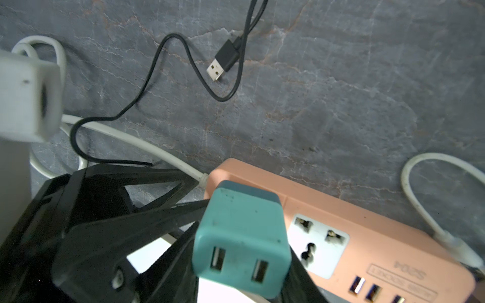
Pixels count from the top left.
- lens-to-teal charger distance (inches): 2.8
- lens-to-beige adapter distance (inches): 4.0
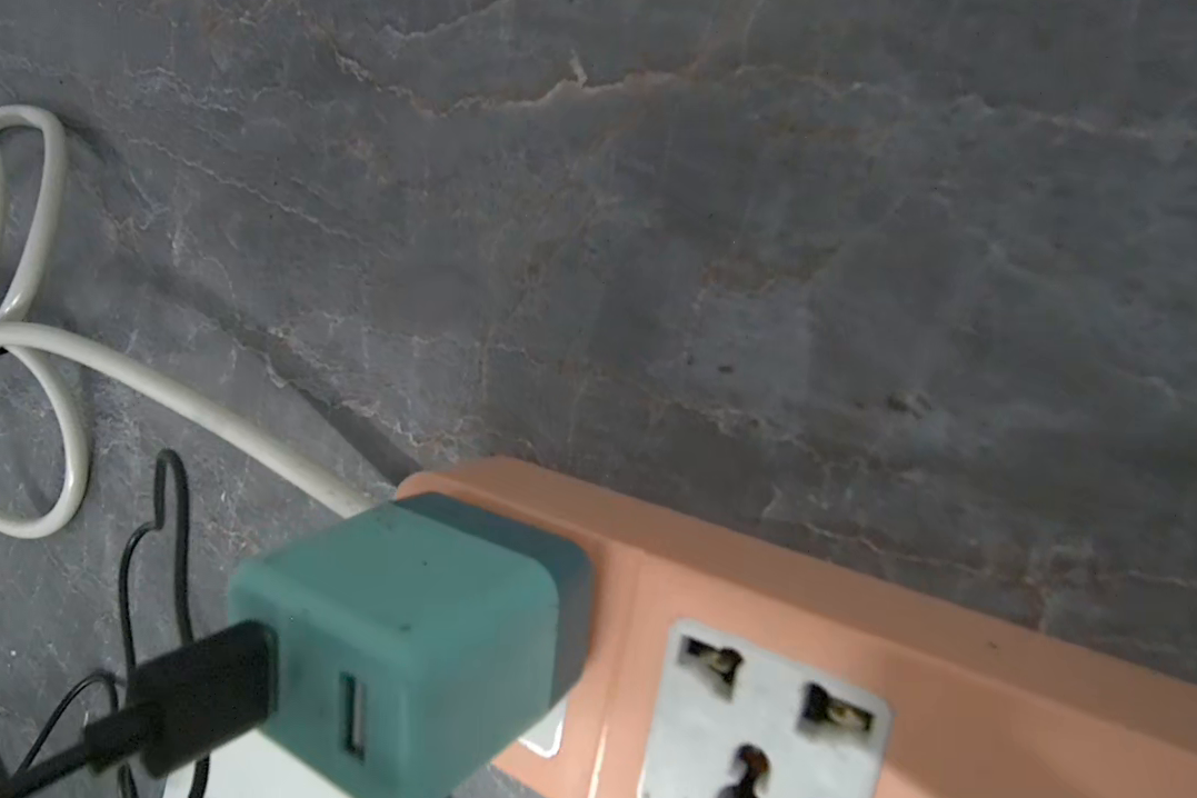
- lens-to-teal charger distance (inches): 4.2
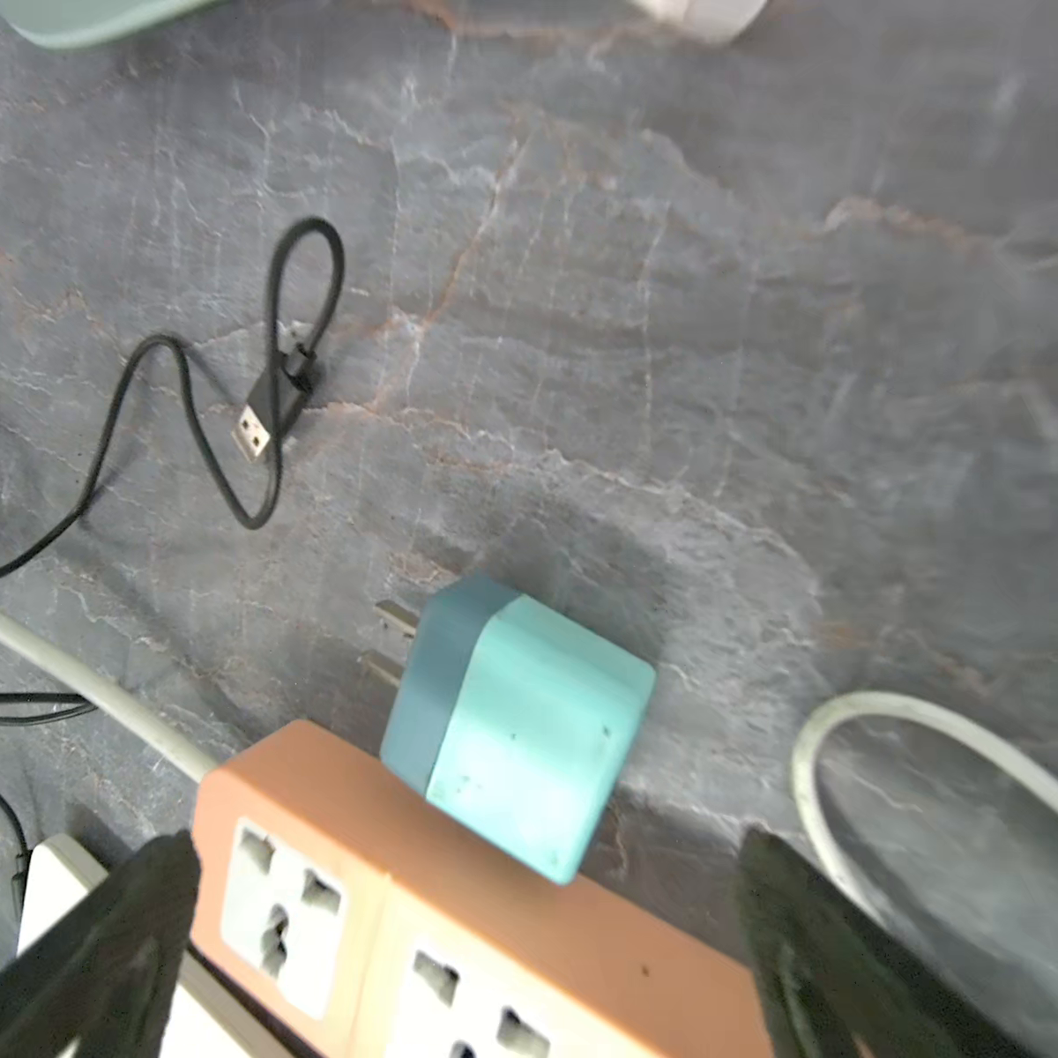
- lens-to-orange power strip distance (inches): 4.9
